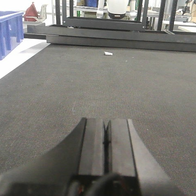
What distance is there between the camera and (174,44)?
94.4 cm

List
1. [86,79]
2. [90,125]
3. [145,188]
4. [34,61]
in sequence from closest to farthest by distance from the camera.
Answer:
[145,188] → [90,125] → [86,79] → [34,61]

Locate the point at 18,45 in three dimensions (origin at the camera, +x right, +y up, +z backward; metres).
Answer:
(-0.426, 0.281, -1.076)

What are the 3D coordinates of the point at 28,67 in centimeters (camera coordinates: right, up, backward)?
(-22.7, 9.9, -66.1)

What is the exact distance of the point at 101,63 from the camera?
73.3 centimetres

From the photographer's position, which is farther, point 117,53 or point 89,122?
point 117,53

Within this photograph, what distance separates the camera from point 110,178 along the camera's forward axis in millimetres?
72

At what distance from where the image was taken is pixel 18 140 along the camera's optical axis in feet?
1.060

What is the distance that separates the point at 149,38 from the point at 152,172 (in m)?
0.949

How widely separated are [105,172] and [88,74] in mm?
547

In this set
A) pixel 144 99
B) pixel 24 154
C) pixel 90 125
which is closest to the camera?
pixel 90 125

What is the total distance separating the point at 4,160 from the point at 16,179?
0.250 meters

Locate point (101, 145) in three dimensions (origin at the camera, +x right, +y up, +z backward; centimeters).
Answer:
(0.1, -2.0, -8.8)

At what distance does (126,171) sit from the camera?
7.5 cm

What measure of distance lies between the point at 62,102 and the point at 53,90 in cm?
7.3

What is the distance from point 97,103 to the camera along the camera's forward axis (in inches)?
17.59

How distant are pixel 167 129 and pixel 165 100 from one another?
124 mm

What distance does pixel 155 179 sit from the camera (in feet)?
0.230

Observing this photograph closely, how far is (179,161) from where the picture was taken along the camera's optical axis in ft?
0.965

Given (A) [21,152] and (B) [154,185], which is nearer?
(B) [154,185]

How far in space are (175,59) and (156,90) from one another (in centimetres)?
37.1

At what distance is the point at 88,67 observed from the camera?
0.683 meters

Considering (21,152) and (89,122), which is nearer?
(89,122)
